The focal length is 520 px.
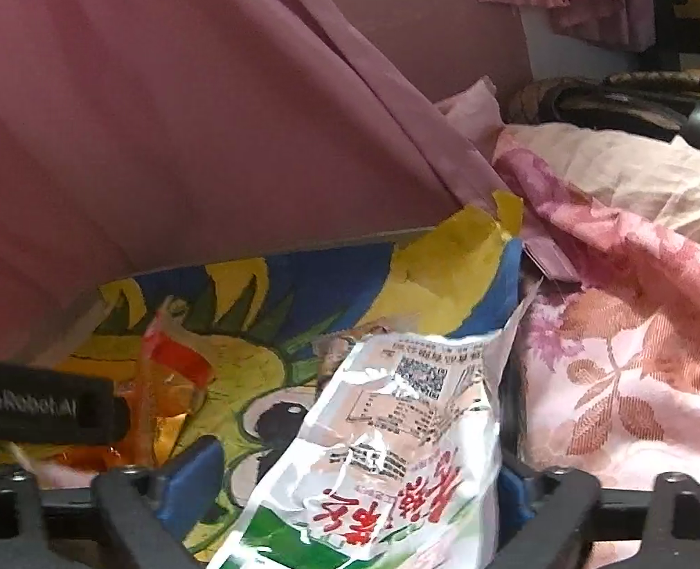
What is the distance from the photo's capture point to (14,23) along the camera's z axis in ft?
1.030

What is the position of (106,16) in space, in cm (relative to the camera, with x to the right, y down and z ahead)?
(-20.6, -23.4, 36.6)

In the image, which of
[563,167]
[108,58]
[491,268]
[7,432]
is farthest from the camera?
[108,58]

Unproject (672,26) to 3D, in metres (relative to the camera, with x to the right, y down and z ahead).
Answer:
(0.444, -0.367, 0.552)

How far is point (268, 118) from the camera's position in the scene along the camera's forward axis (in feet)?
1.306

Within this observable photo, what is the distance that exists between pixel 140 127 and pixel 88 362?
0.200 metres

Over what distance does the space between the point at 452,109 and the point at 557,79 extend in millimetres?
242

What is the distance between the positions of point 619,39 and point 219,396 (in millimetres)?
645

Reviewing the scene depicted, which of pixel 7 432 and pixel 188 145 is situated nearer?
pixel 7 432

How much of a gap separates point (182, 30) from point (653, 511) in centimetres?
44.3

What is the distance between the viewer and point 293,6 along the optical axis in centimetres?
34.0

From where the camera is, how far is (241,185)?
0.432 metres

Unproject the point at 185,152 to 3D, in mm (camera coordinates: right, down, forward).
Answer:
(-143, -116, 427)

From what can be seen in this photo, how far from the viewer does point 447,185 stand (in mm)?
367

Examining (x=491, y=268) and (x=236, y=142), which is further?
(x=236, y=142)

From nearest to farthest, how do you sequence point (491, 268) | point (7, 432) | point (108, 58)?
1. point (7, 432)
2. point (491, 268)
3. point (108, 58)

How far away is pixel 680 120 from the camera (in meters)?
0.348

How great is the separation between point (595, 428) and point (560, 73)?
1.874ft

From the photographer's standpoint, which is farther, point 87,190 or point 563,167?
point 87,190

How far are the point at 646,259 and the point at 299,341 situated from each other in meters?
0.209

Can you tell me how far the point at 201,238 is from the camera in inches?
17.96

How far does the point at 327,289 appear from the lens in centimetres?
35.5

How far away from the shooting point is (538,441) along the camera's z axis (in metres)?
0.202
